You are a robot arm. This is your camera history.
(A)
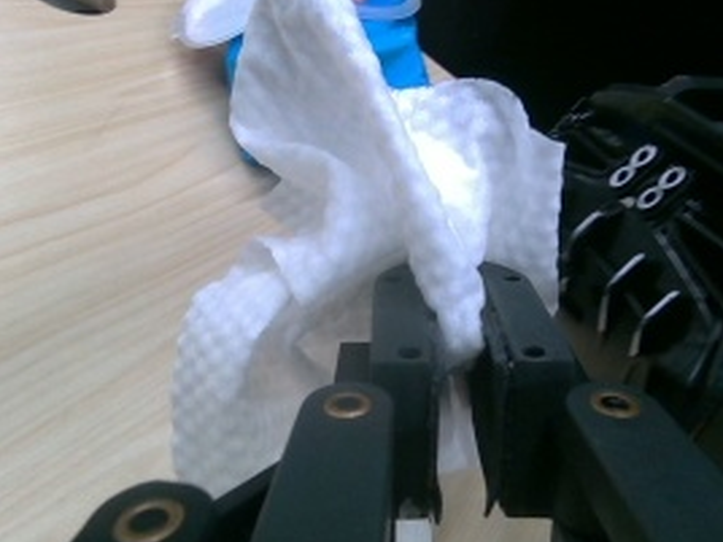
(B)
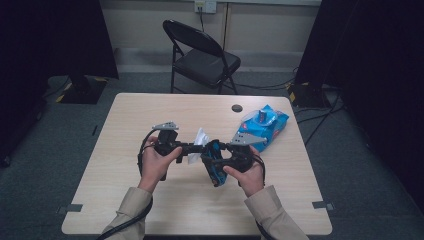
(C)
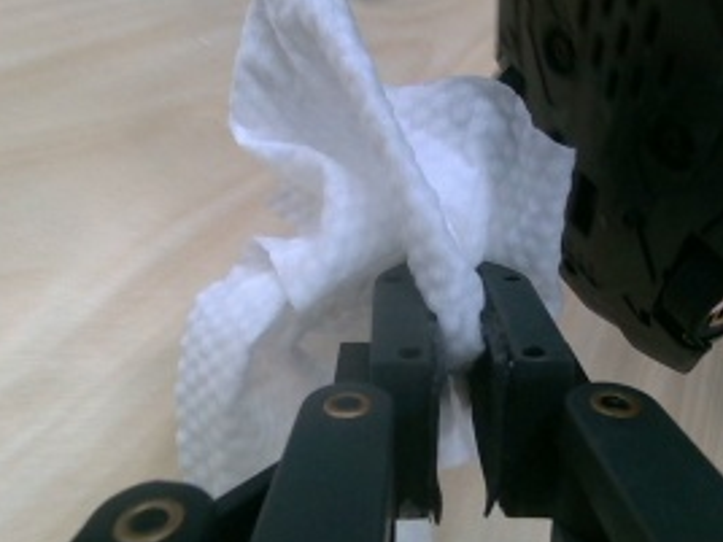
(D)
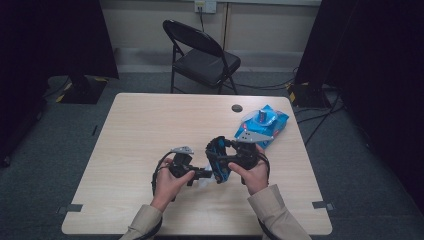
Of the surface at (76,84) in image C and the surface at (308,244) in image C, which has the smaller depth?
The surface at (308,244) in image C

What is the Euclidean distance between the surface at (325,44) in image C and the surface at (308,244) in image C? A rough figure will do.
About 33 mm

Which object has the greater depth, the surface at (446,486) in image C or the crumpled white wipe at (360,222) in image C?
The surface at (446,486) in image C

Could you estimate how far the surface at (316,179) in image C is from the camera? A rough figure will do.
About 103 mm

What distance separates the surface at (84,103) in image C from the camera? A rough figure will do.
About 160 mm

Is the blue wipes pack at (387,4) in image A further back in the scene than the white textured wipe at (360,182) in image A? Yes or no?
Yes

